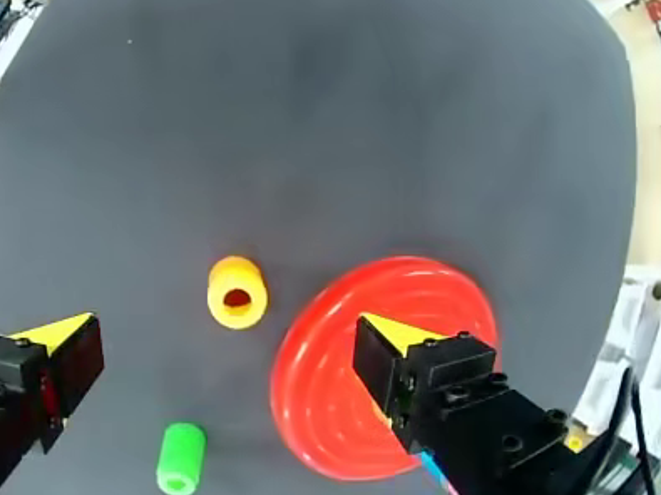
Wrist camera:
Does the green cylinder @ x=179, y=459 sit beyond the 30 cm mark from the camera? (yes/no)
no

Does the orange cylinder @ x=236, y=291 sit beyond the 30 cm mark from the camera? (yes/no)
no

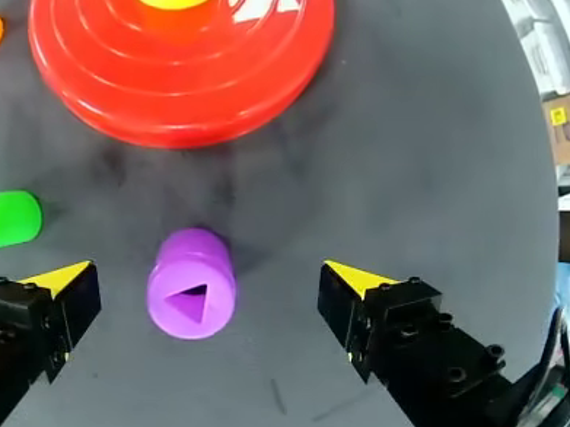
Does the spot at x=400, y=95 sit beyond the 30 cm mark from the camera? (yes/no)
no

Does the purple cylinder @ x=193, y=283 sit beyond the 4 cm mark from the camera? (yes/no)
yes

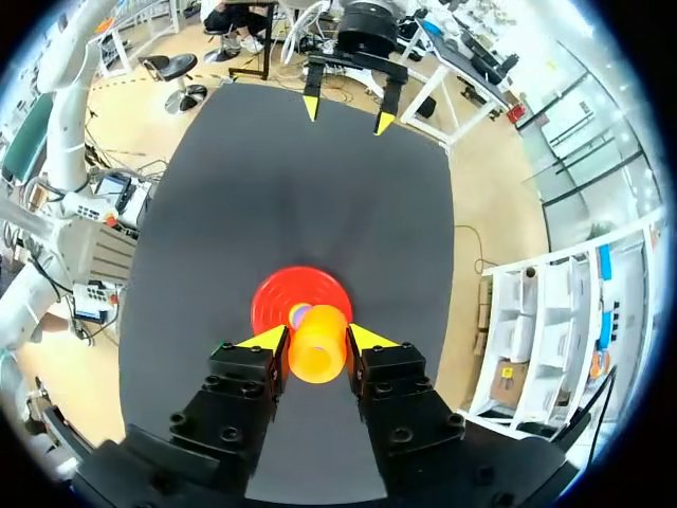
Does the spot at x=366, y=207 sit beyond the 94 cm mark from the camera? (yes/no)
no

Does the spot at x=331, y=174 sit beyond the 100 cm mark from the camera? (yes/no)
no

